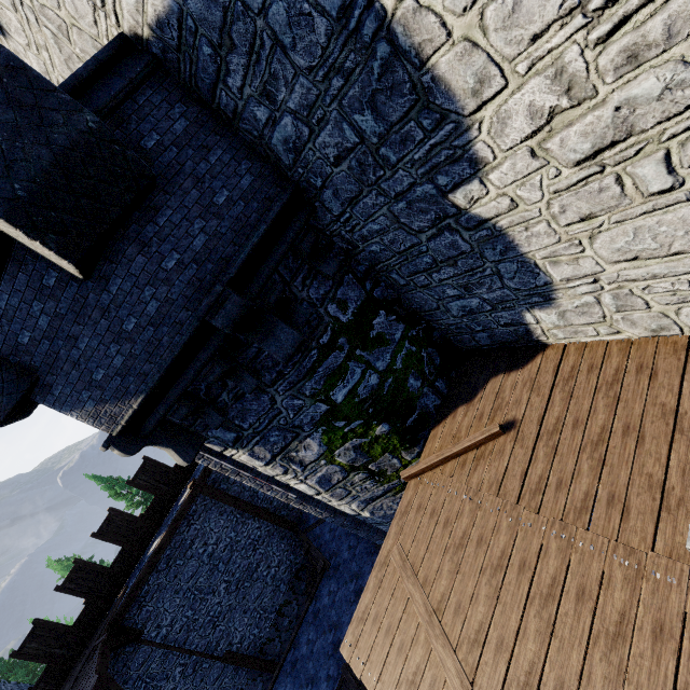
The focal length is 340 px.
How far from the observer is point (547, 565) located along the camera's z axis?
389 centimetres

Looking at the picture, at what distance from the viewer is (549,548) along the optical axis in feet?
13.0

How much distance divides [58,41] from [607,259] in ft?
24.9

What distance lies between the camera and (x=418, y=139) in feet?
11.6

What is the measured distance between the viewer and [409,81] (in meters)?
3.09

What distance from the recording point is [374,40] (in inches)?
116

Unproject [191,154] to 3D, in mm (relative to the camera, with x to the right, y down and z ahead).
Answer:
(-1947, -2411, 4371)

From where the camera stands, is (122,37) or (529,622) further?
(122,37)

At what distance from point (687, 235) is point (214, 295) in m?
4.86

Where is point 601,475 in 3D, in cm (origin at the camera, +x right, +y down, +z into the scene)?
(299, 153, 402)

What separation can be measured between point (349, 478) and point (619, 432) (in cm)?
472

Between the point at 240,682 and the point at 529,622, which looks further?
the point at 240,682

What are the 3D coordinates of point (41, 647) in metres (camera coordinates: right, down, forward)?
(-10.48, 10.44, 11.91)

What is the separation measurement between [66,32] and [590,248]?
23.2 ft

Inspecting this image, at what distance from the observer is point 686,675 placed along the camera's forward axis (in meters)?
2.76

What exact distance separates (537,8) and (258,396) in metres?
5.48

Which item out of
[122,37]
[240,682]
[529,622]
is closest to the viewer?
[529,622]

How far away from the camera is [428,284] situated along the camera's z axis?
5.66 metres

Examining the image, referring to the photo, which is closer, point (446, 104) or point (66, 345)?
point (446, 104)

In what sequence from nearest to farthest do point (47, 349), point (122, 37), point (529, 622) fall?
point (529, 622) → point (122, 37) → point (47, 349)

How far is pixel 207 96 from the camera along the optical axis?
14.3 ft

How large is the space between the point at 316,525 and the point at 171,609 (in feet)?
19.7

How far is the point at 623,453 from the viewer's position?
393cm
